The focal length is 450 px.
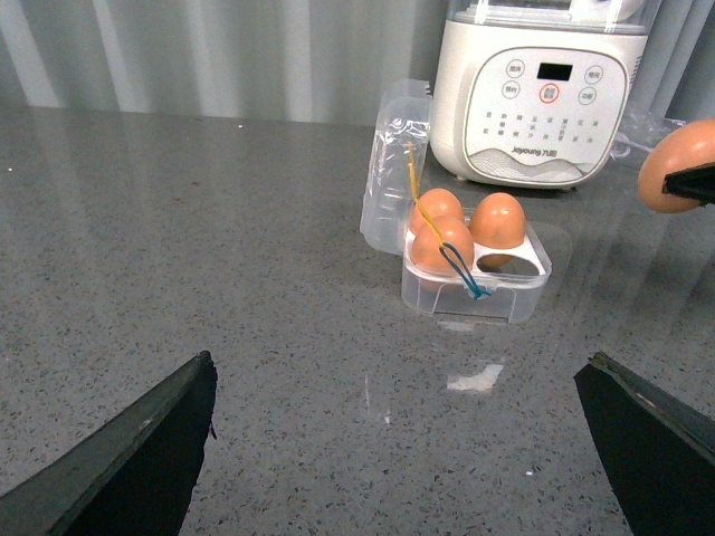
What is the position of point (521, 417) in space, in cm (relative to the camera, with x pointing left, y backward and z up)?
(-9.0, -24.2, -7.8)

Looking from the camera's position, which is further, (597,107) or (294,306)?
(597,107)

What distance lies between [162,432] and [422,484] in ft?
0.528

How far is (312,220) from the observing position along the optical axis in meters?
0.433

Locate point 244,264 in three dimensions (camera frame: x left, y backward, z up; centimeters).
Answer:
(9.1, -36.0, 0.9)

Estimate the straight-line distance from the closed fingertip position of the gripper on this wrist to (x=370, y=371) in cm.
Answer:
16.8

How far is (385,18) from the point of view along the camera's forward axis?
2.170 ft

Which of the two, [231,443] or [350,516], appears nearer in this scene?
[350,516]

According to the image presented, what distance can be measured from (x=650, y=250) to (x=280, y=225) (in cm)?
35.1

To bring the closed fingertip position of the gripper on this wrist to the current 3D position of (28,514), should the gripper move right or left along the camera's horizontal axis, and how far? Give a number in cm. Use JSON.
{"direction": "left", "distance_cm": 5.1}

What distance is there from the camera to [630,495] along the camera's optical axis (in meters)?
0.085

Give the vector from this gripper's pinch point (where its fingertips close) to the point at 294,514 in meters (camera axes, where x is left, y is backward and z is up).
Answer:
(0.036, -0.091, -0.083)

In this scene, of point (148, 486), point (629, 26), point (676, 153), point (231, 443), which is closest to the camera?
point (148, 486)

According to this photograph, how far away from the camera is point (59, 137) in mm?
620

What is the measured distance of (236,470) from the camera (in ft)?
0.682

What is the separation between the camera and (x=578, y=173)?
476mm

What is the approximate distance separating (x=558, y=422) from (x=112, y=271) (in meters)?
0.326

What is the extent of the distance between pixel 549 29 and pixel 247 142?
16.19 inches

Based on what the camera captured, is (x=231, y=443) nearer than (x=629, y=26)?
Yes

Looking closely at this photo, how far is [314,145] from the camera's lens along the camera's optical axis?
646 mm

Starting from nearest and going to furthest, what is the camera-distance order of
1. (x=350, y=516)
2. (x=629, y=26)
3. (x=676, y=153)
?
(x=350, y=516) → (x=676, y=153) → (x=629, y=26)

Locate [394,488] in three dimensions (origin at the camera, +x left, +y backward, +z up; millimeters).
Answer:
(-17, -204, -98)

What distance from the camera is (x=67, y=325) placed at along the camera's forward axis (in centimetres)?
28.8

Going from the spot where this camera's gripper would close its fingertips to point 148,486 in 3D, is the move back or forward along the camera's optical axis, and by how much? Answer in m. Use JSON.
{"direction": "back", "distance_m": 0.028}

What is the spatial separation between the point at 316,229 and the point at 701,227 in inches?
15.96

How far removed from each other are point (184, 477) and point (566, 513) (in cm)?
18.2

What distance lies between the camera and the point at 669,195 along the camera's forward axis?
28.0 cm
